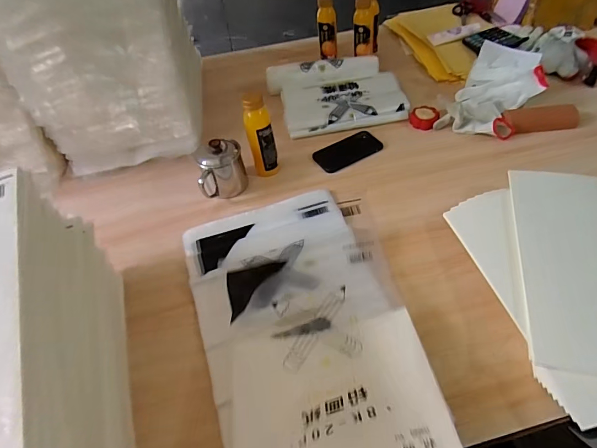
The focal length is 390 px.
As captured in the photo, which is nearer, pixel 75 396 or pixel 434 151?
pixel 75 396

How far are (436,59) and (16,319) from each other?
102.3 centimetres

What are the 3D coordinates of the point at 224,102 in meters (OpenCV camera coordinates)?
(-0.217, -0.360, 1.170)

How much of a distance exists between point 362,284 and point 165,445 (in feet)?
1.127

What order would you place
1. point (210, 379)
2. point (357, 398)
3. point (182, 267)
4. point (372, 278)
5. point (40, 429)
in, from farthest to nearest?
1. point (182, 267)
2. point (372, 278)
3. point (210, 379)
4. point (357, 398)
5. point (40, 429)

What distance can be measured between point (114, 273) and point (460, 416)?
0.576m

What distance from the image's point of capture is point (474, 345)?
1.778 feet

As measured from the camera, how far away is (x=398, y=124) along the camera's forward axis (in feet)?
2.829

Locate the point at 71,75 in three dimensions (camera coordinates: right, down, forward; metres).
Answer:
(-0.394, -0.260, 0.709)

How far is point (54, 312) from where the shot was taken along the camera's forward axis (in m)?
0.435

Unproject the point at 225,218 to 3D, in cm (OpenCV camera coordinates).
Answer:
(-13.8, -1.1, 76.1)

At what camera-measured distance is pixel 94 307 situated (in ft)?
1.811

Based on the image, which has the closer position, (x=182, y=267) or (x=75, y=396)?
(x=75, y=396)

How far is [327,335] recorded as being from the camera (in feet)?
1.765

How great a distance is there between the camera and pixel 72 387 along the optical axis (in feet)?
1.309

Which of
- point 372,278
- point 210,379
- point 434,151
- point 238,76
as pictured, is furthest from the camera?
point 238,76

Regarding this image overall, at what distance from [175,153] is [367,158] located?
0.427 m

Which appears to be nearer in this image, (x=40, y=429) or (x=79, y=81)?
(x=40, y=429)

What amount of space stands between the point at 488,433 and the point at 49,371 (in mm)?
492

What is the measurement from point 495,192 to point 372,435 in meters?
0.477

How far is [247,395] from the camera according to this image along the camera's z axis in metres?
0.502

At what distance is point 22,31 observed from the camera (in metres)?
0.631

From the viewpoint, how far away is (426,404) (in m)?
0.432
